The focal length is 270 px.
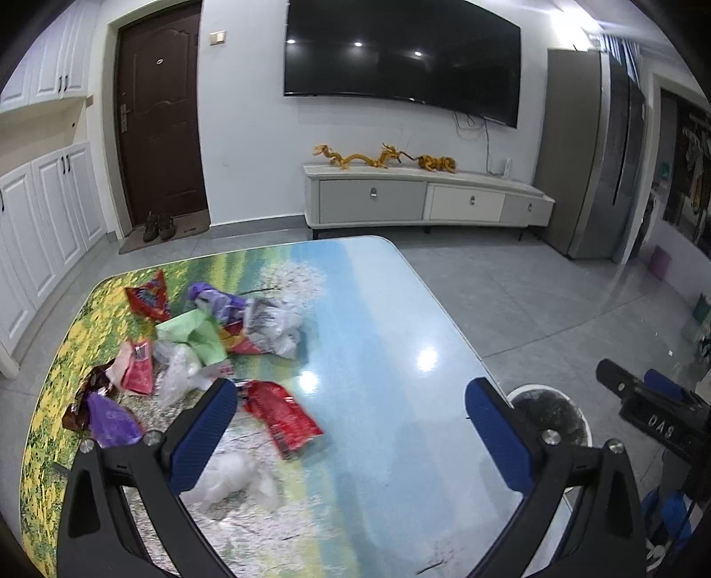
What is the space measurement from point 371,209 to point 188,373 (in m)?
1.31

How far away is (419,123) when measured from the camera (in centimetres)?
138.2

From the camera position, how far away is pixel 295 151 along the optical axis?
136.0 centimetres

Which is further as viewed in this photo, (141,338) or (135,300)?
(141,338)

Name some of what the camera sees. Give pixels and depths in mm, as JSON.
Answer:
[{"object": "worktop", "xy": [377, 338], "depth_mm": 296}]

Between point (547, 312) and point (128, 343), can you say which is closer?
point (128, 343)

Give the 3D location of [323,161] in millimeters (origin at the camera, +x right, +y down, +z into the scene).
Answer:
(-164, -792, 1418)

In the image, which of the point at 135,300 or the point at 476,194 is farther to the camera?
the point at 476,194

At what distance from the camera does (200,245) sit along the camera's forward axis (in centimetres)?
148.5

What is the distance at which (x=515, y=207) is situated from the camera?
1.56 m

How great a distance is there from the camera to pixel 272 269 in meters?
0.40

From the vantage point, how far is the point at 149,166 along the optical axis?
1.58 m

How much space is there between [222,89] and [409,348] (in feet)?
5.22

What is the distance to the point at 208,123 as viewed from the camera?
112.6 cm

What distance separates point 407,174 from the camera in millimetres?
1310

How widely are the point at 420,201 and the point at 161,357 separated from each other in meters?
1.44

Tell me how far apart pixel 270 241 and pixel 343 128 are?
0.78 m

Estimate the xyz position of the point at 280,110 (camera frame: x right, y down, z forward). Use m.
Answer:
(-0.390, -1.029, 1.187)
